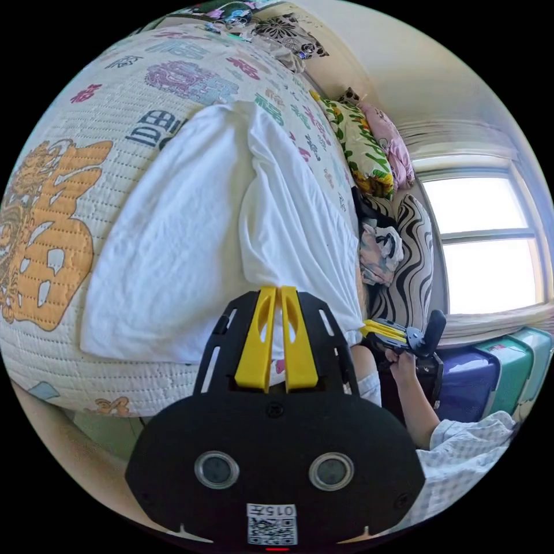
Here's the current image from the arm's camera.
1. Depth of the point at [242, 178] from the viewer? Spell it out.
Seven inches
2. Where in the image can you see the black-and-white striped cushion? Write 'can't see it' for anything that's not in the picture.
[415, 270]
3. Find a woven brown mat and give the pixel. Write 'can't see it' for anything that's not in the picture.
can't see it
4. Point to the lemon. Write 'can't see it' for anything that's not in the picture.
can't see it
